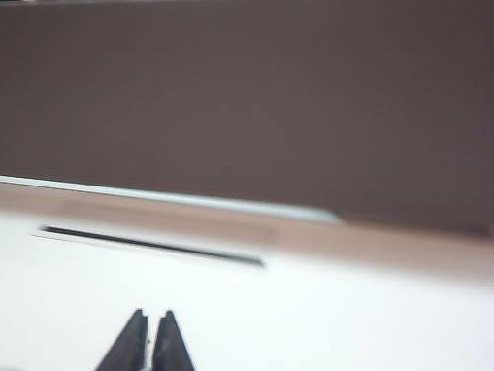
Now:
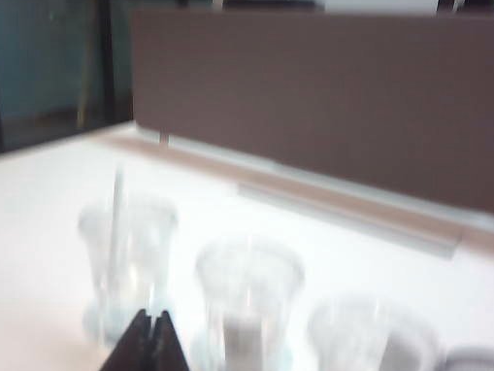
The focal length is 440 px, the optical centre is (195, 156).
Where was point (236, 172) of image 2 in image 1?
[43, 203]
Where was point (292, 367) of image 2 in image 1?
out of view
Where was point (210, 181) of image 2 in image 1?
[8, 224]
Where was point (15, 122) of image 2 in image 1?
out of view
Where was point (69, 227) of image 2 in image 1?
out of view
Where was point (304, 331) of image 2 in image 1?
out of view
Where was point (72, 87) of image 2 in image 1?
out of view
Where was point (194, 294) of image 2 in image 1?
out of view
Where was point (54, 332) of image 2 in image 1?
out of view
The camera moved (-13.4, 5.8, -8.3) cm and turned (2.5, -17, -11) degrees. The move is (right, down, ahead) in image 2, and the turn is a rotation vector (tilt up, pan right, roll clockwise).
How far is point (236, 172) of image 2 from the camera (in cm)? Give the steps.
Same point in image 1: (43, 203)
Lens distortion: small
Corrected for the turn = (43, 203) rotated by (-2.5, 17, 11) degrees = (171, 203)
Parallax in x = 171 - 236 = -65 px
Pixels from centre = 171 - 195 = -24 px
Depth = (focal length * move right - pixels from centre * move ahead) / parallax = (440 * (-13.4) - (-24) * (-8.3)) / (-65) = (-5896 - 199.2) / (-65) = -6095.2 / (-65) = 93.8 cm
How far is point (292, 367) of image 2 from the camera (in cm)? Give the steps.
Same point in image 1: out of view, so can't triangulate
Depth ≈ 43.6 cm
